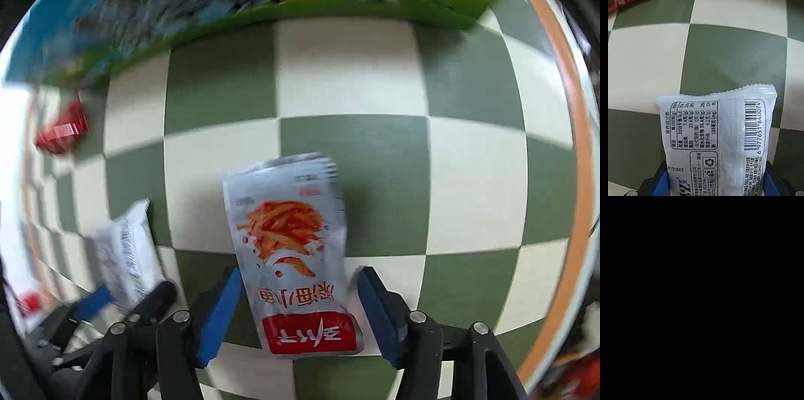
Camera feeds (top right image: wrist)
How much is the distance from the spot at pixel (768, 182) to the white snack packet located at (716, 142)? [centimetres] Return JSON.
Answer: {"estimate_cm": 4.3}
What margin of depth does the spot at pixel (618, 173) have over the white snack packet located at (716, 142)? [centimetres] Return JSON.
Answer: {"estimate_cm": 2.1}
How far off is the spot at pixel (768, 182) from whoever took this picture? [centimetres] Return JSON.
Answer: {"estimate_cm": 8.4}
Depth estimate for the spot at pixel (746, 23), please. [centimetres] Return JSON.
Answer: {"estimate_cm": 10.7}
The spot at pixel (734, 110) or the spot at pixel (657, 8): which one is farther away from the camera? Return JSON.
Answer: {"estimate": "spot at pixel (657, 8)"}
